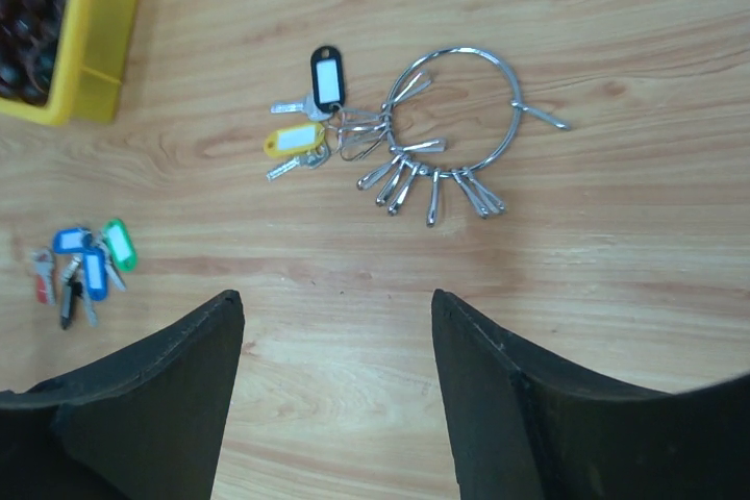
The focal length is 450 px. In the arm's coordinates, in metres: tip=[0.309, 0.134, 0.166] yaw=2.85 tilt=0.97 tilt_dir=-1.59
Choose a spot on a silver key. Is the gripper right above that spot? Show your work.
Silver key: at (303, 106)
Going straight down, the gripper lands at: (418, 284)
Offset right in the picture ≈ -0.079 m
Offset up in the picture ≈ 0.127 m
Picture right, in the arm's axes = (cos(yaw), sin(yaw)) = (cos(2.85), sin(2.85)) = (-0.958, 0.287)
Picture up, in the arm's axes = (-sin(yaw), cos(yaw)) = (-0.287, -0.958)
Move = offset right * picture right + offset up * picture up = -0.079 * (-0.958, 0.287) + 0.127 * (-0.287, -0.958) = (0.039, -0.144) m
Goal = tip + move = (0.309, 0.134) + (0.039, -0.144) = (0.348, -0.010) m
Length of the move = sqrt(0.039^2 + (-0.144)^2) = 0.149 m
Lined up (within 0.02 m)? 0.149 >= 0.02, so no
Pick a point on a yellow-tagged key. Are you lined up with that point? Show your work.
Yellow-tagged key: at (291, 141)
Going straight down, the gripper lands at: (418, 284)
Offset right in the picture ≈ -0.088 m
Offset up in the picture ≈ 0.102 m
Picture right, in the arm's axes = (cos(yaw), sin(yaw)) = (cos(2.85), sin(2.85)) = (-0.958, 0.287)
Picture up, in the arm's axes = (-sin(yaw), cos(yaw)) = (-0.287, -0.958)
Move = offset right * picture right + offset up * picture up = -0.088 * (-0.958, 0.287) + 0.102 * (-0.287, -0.958) = (0.055, -0.123) m
Goal = tip + move = (0.309, 0.134) + (0.055, -0.123) = (0.364, 0.011) m
Length of the move = sqrt(0.055^2 + (-0.123)^2) = 0.135 m
Lined up (within 0.02 m)? 0.135 >= 0.02, so no
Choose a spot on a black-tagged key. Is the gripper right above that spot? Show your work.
Black-tagged key: at (327, 73)
Going straight down, the gripper lands at: (418, 284)
Offset right in the picture ≈ -0.059 m
Offset up in the picture ≈ 0.146 m
Picture right, in the arm's axes = (cos(yaw), sin(yaw)) = (cos(2.85), sin(2.85)) = (-0.958, 0.287)
Picture up, in the arm's axes = (-sin(yaw), cos(yaw)) = (-0.287, -0.958)
Move = offset right * picture right + offset up * picture up = -0.059 * (-0.958, 0.287) + 0.146 * (-0.287, -0.958) = (0.015, -0.157) m
Goal = tip + move = (0.309, 0.134) + (0.015, -0.157) = (0.324, -0.023) m
Length of the move = sqrt(0.015^2 + (-0.157)^2) = 0.158 m
Lined up (within 0.02 m)? 0.158 >= 0.02, so no
